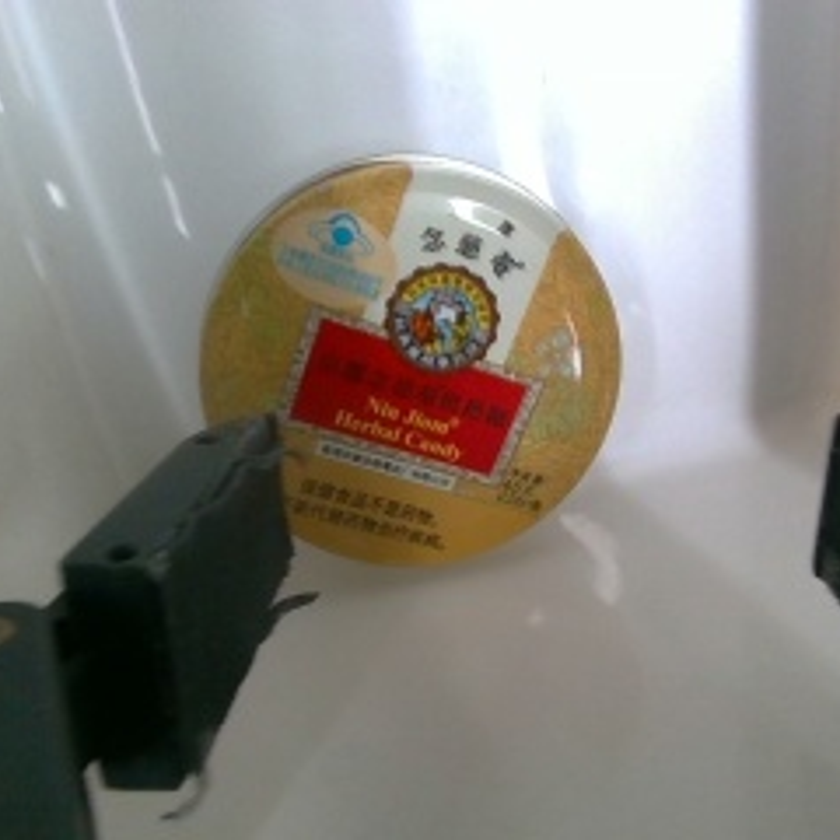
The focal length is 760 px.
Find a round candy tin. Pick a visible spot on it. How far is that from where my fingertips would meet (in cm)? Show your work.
Where the fingertips would meet: at (552, 463), depth ≈ 11.2 cm
Round candy tin: at (414, 320), depth ≈ 11.8 cm
Forward = object depth − fingertip depth = 11.8 − 11.2 = 0.6 cm
Right of the fingertips ≈ -2.1 cm
Down from the fingertips ≈ -2.2 cm
Distance = √(forward² + right² + down²) = √(0.6² + (-2.1)² + (-2.2)²) = 3.1 cm
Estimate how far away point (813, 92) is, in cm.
14.5
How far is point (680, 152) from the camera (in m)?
0.145
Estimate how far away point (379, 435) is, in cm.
12.6
